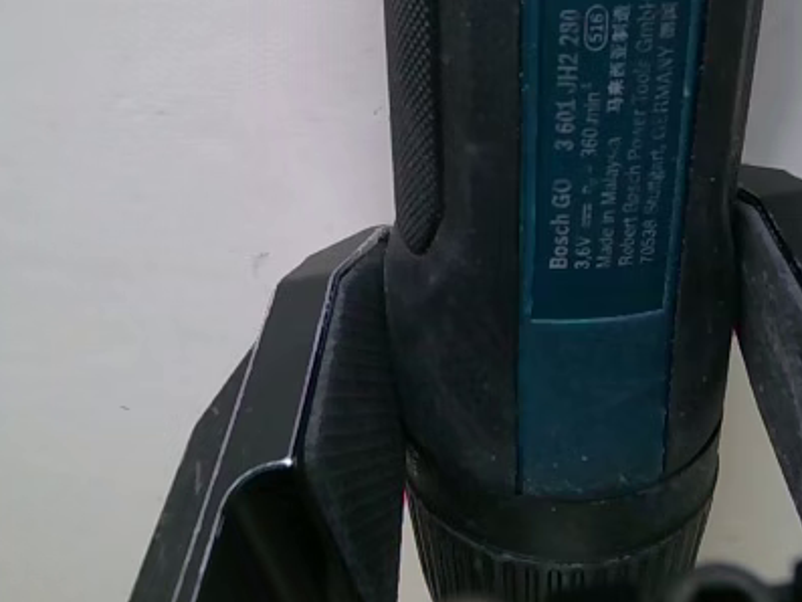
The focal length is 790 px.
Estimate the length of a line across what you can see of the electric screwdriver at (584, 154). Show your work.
Actual size ≈ 3.2 cm
Endpoints: (394, 154), (738, 154)
Size in the image = 738 − 394 = 344 px
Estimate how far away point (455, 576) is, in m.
0.09
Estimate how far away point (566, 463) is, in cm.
8.0
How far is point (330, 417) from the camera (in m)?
0.07
